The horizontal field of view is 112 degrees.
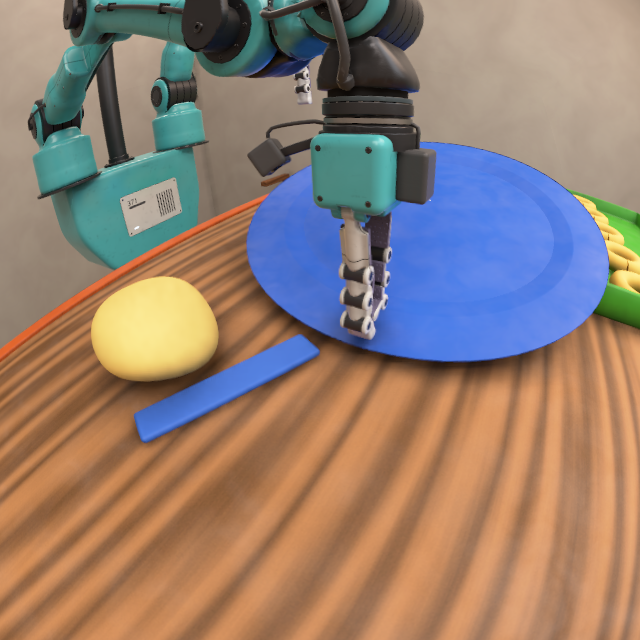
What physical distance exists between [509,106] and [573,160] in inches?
18.11

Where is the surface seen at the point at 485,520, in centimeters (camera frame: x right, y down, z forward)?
(10.8, 13.1, 16.8)

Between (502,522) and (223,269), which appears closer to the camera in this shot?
(502,522)

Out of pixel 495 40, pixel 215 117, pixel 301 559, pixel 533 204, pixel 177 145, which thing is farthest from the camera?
pixel 215 117

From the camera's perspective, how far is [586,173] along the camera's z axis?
1259 mm

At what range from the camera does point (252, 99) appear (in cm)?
201.8

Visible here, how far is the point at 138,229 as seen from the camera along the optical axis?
2.319ft

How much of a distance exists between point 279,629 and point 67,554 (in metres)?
0.159

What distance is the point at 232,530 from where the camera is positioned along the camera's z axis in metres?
0.176

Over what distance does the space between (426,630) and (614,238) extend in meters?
0.755

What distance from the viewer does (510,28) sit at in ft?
3.369

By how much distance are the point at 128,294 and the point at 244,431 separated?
159 millimetres

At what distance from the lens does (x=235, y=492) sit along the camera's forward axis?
0.652ft

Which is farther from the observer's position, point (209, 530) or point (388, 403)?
point (388, 403)

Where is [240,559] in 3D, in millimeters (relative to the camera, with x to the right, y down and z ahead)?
(-49, 146, 159)

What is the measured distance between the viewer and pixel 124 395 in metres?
0.271

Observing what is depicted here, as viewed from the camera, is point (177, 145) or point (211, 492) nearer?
point (211, 492)

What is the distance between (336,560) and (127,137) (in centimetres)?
261.0

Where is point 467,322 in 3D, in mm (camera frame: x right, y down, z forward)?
(143, 2, 296)

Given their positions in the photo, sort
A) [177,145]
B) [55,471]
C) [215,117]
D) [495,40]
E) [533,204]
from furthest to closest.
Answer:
1. [215,117]
2. [495,40]
3. [177,145]
4. [533,204]
5. [55,471]

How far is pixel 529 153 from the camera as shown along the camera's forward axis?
1393mm

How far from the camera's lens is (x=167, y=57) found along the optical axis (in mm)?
597

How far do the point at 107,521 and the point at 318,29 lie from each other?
359 millimetres
